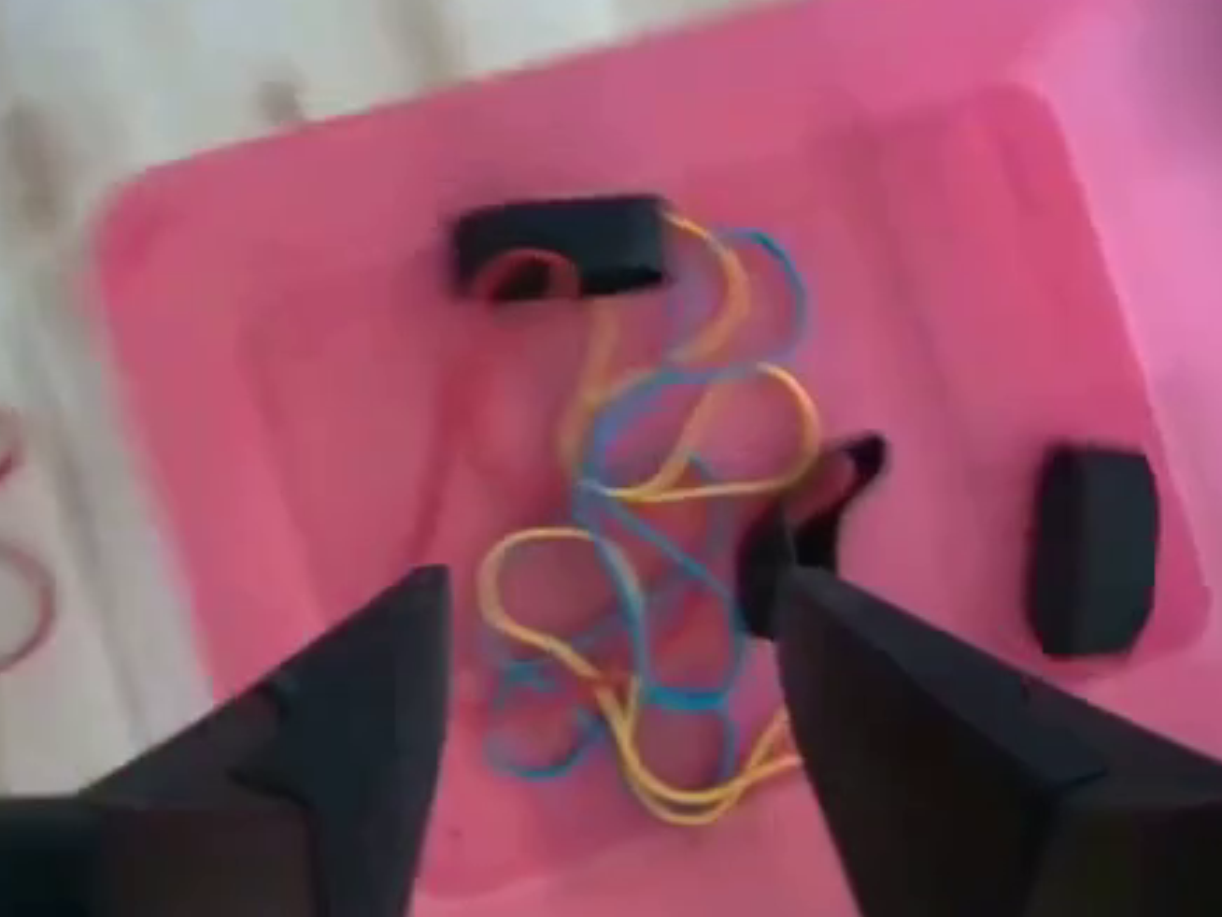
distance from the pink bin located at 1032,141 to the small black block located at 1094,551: 12cm
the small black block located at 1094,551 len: 5cm
